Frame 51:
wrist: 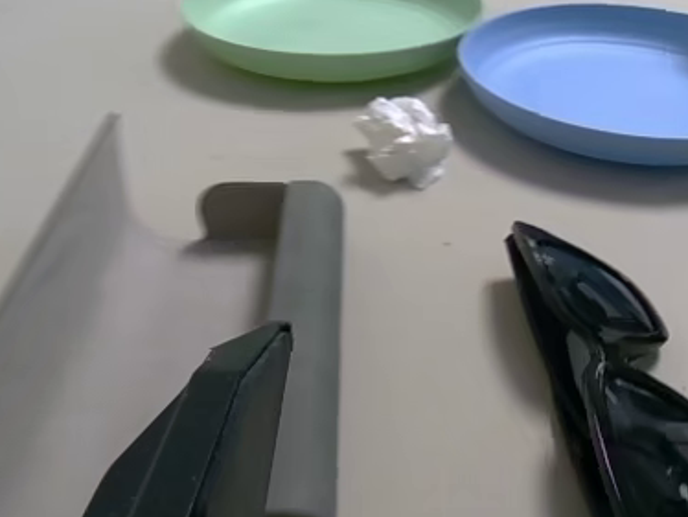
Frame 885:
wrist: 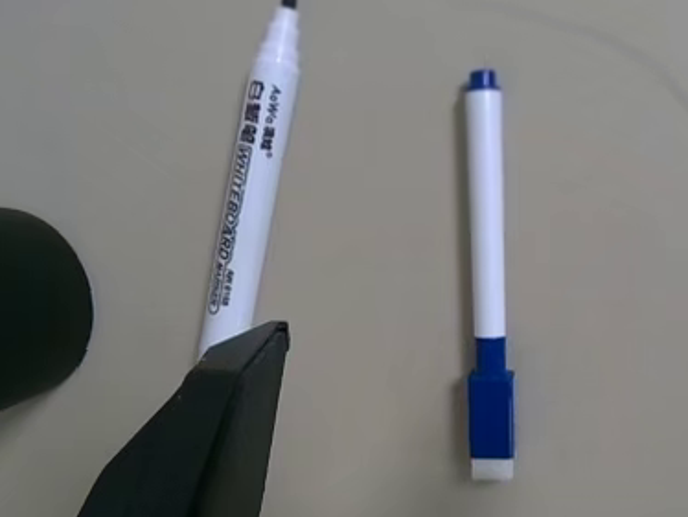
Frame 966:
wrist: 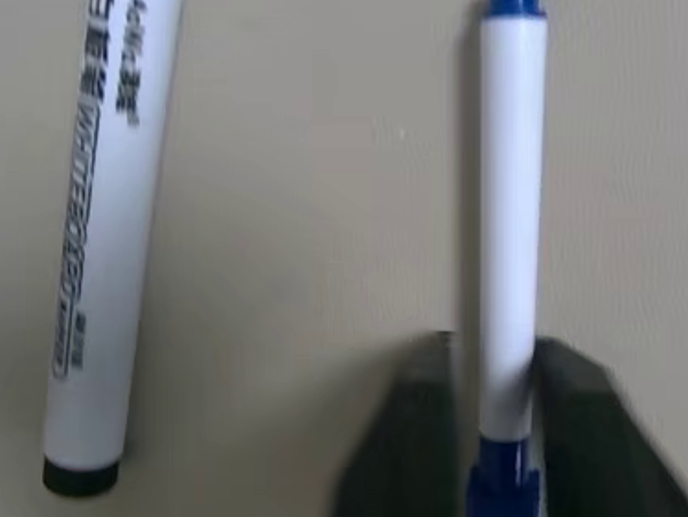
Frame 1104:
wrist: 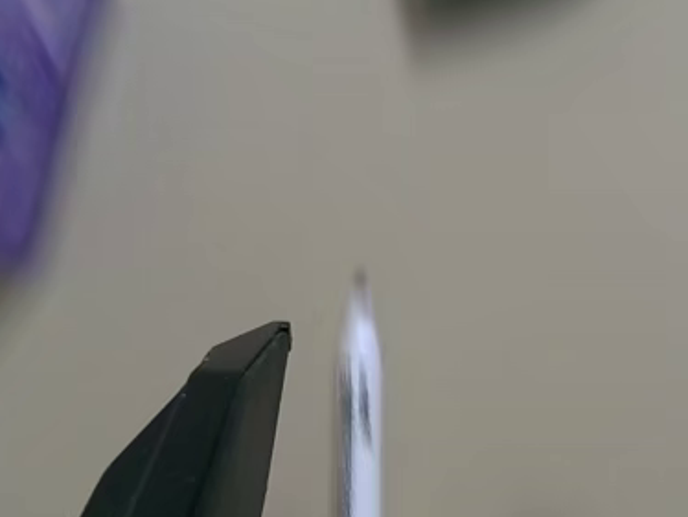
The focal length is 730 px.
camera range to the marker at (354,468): 22.7 centimeters
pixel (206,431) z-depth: 9.3 centimeters
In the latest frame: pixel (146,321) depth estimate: 28.0 centimeters
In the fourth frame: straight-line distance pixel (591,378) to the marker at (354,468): 8.0 centimeters
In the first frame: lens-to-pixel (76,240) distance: 24.6 centimeters
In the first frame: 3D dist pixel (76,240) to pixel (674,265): 23.0 centimeters
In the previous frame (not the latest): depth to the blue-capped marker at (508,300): 12.4 centimeters
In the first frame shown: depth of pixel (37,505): 20.4 centimeters
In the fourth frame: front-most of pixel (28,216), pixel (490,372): Pixel (490,372)
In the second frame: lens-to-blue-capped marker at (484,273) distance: 20.4 centimeters
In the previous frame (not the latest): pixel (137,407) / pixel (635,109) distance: 11.5 centimeters
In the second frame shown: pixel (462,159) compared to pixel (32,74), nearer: Pixel (462,159)
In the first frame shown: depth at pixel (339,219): 29.3 centimeters
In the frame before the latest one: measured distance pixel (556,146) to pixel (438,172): 2.1 centimeters
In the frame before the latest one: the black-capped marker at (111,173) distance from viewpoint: 13.2 centimeters
